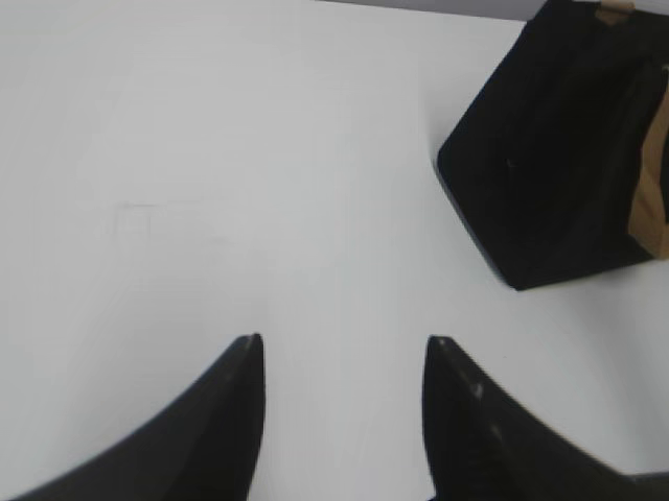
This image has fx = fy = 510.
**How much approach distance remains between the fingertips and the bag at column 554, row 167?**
Roughly 26.3 cm.

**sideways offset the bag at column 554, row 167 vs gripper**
Around 15.1 cm right.

